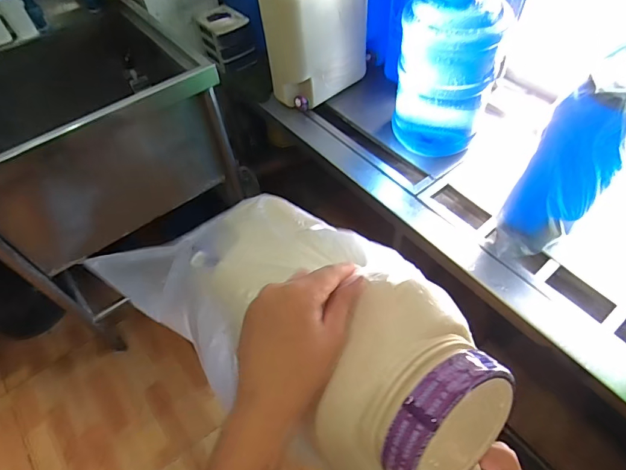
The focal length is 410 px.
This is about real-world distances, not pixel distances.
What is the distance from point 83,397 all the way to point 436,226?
4.896ft

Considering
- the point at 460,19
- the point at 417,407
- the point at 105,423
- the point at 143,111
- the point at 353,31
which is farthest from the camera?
the point at 105,423

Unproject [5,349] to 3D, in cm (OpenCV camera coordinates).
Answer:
(-125.6, 47.2, 174.6)

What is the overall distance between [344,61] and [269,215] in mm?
1043

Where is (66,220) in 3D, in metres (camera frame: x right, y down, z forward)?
(-0.722, -0.040, 1.257)

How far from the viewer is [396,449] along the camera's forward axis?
0.269 metres

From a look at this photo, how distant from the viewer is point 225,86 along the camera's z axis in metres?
1.787

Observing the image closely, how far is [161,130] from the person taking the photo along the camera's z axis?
1257mm

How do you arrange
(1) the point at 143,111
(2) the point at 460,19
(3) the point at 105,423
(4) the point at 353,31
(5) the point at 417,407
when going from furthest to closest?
(3) the point at 105,423 > (4) the point at 353,31 > (1) the point at 143,111 > (2) the point at 460,19 > (5) the point at 417,407

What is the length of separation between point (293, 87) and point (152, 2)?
0.613m

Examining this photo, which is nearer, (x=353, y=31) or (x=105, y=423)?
(x=353, y=31)

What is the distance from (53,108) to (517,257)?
1.740 meters

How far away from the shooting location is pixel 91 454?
145.6 centimetres

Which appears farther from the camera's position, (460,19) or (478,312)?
(478,312)

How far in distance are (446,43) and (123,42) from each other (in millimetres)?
1216

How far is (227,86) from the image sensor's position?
70.31 inches

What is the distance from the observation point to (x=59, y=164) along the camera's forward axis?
113.9cm

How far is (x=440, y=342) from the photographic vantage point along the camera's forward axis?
29.9 cm

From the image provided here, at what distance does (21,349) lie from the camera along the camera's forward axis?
173.7 cm

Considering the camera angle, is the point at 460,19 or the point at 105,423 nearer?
the point at 460,19

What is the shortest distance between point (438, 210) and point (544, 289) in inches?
13.22

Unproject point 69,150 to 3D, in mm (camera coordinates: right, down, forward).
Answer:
(-640, -222, 1136)

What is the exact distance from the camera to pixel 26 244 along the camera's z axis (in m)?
1.226
